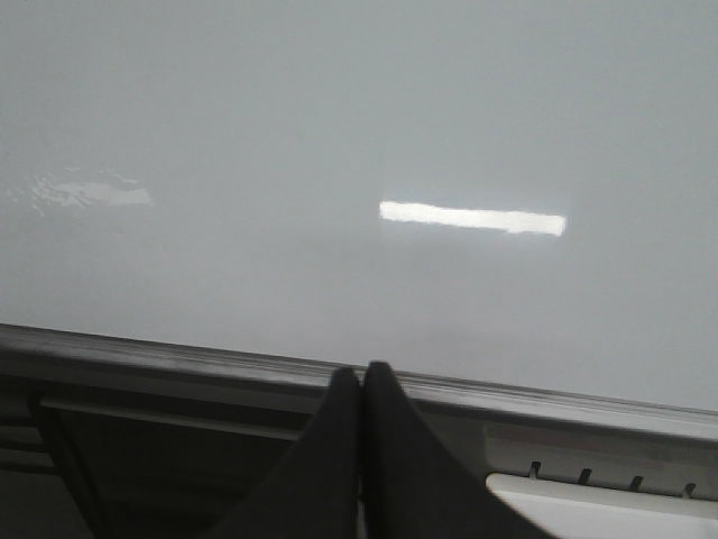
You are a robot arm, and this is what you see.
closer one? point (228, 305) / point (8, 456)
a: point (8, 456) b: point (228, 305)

b

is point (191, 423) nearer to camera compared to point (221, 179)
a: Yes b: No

b

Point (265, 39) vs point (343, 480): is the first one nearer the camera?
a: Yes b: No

b

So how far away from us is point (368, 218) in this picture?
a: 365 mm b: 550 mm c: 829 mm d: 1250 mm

a

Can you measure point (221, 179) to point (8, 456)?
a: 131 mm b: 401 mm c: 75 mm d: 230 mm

b

